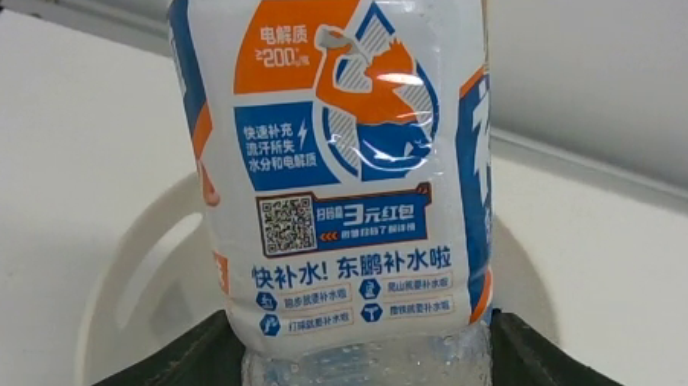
[INFO] the white bin located at (131, 283) approach depth from fingertips: 6.8 centimeters.
[INFO] the white bin located at (131, 283) left or right of hand: Left.
